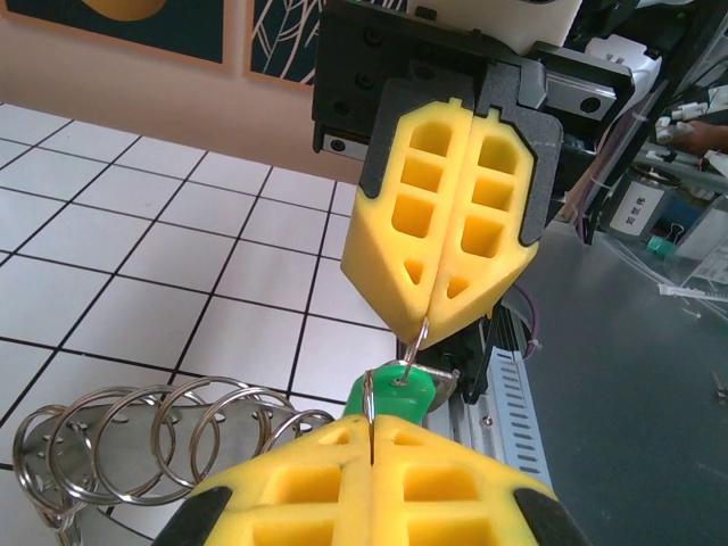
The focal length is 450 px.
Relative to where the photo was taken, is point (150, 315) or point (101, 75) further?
point (101, 75)

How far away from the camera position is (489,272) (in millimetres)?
116

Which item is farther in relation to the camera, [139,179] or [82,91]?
[82,91]

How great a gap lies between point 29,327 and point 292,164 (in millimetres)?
459

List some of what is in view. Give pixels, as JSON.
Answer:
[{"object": "silvery split ring", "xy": [371, 398]}, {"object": "green-headed key", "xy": [406, 393]}]

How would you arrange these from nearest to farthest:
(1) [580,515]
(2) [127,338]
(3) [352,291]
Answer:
(1) [580,515]
(2) [127,338]
(3) [352,291]

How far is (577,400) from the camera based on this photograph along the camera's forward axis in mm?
465

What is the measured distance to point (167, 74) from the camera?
67.8cm

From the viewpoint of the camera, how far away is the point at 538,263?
64.5 cm

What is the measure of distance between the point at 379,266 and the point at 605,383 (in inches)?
18.73

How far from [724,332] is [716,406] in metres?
0.17

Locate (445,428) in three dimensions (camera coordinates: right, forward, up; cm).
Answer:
(7.6, 40.7, -13.8)

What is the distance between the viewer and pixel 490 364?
478 millimetres

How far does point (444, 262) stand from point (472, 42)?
0.232ft

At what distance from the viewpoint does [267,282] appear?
0.50 metres

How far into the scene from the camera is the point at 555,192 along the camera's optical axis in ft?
0.56

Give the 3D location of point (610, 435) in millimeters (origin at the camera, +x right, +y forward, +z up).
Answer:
(245, 440, -158)

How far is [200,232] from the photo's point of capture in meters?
0.54
